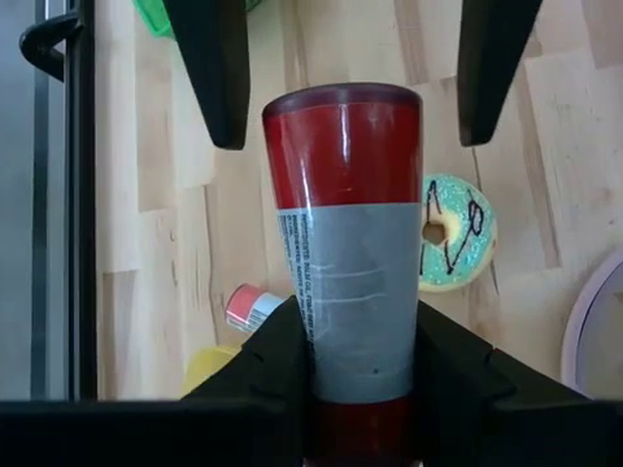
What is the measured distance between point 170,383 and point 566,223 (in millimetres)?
343

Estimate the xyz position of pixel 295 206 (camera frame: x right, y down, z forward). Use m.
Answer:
(-0.003, -0.005, 0.081)

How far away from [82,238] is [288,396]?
0.42 metres

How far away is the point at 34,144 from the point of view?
168.7 centimetres

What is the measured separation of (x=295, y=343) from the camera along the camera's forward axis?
0.08 metres

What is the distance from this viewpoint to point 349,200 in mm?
76

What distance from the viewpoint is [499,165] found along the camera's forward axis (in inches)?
12.04

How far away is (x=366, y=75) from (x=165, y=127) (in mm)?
199

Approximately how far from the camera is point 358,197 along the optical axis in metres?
0.08

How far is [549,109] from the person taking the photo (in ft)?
0.98

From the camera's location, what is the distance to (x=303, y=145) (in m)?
0.08

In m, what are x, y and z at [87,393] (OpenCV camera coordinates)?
(-0.207, 0.149, 0.389)

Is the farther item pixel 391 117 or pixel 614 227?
pixel 614 227

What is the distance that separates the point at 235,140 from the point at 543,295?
0.892ft

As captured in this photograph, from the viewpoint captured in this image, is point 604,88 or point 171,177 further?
point 171,177

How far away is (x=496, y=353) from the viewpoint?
2.86 inches

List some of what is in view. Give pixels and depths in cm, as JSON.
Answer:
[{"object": "red ketchup bottle", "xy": [343, 234], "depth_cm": 7.7}, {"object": "sprinkled donut", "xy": [456, 232], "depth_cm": 28.3}]

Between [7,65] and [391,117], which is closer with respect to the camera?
[391,117]
